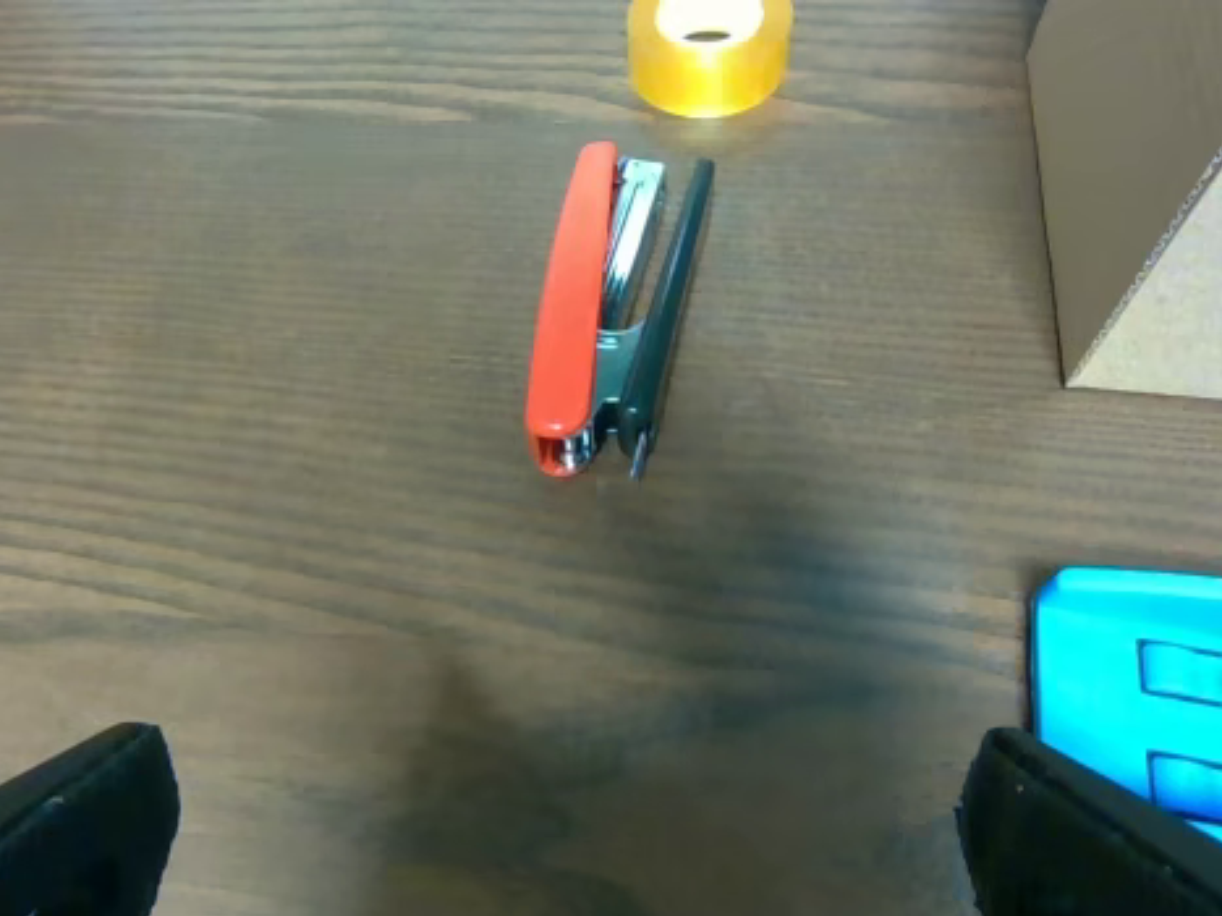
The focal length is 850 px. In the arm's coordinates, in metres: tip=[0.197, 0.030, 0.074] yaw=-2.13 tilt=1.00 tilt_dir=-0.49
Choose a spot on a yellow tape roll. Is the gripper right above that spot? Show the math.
Yellow tape roll: at (707, 43)
Going straight down, the gripper lands at: (595, 864)
Offset right in the image ≈ 0.037 m
Offset up in the image ≈ 0.222 m
Image right, in the arm's axes = (cos(yaw), sin(yaw)) = (cos(-2.13), sin(-2.13)) = (-0.531, -0.848)
Image up, in the arm's axes = (-sin(yaw), cos(yaw)) = (0.848, -0.531)
Move = offset right · image right + offset up · image up = 0.037 · (-0.531, -0.848) + 0.222 · (0.848, -0.531) = (0.169, -0.149) m
New position = tip + move = (0.197, 0.030) + (0.169, -0.149) = (0.366, -0.119) m
Length of the move = √(0.169² + (-0.149)²) = 0.225 m
Lined up (within 0.02 m)? 0.225 ≥ 0.02, so no
